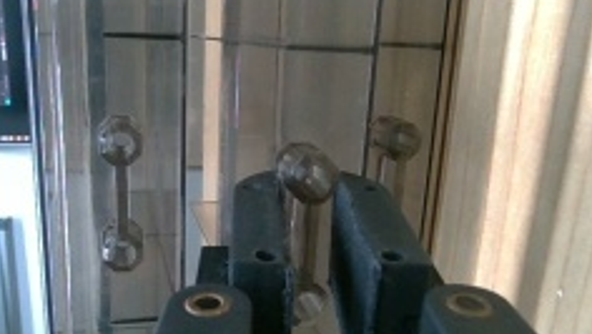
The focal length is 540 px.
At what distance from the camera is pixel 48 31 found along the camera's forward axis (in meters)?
0.114

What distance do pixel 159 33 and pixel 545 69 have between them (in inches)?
3.34

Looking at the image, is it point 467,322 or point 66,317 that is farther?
point 66,317

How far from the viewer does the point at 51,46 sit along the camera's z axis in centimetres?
11.5

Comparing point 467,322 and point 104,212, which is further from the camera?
point 104,212

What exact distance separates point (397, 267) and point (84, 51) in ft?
0.272

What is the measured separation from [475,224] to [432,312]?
0.078m

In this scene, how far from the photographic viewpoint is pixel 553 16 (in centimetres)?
12.1

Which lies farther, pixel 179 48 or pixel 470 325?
pixel 179 48

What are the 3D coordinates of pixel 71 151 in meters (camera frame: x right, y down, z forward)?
(-0.051, -0.003, 0.120)

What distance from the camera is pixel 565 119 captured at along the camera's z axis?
11.7 centimetres

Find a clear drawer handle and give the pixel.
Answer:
(302, 227)

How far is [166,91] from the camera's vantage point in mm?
125

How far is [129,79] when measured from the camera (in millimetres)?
122

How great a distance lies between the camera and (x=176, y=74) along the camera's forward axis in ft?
0.409

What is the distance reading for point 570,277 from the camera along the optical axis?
0.117 meters

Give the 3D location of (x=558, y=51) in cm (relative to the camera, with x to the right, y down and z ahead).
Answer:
(5.4, -2.4, 11.9)
